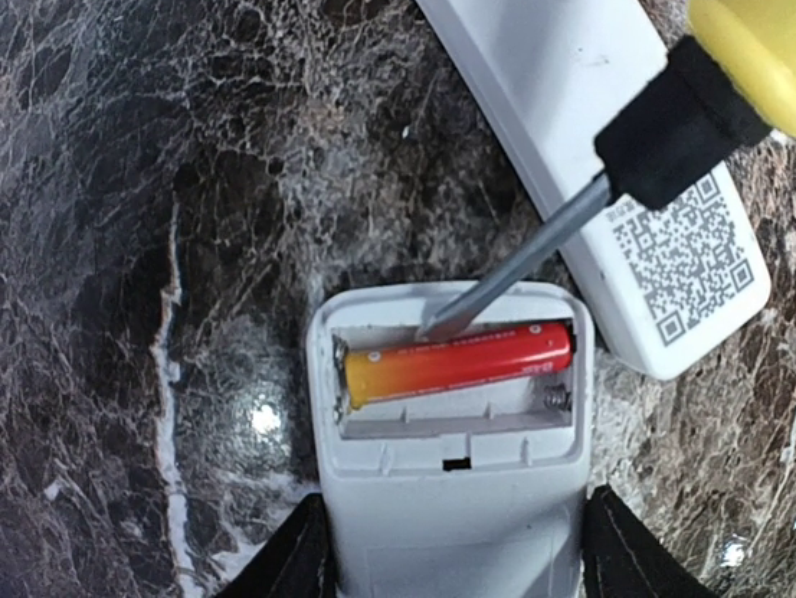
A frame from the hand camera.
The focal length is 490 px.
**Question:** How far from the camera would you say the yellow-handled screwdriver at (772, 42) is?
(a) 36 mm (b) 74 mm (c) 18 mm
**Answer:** (a) 36 mm

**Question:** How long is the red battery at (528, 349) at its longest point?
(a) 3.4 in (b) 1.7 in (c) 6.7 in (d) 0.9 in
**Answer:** (b) 1.7 in

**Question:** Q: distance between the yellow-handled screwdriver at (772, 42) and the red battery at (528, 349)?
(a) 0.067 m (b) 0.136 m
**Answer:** (a) 0.067 m

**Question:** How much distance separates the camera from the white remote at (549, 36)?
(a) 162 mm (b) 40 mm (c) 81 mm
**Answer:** (c) 81 mm

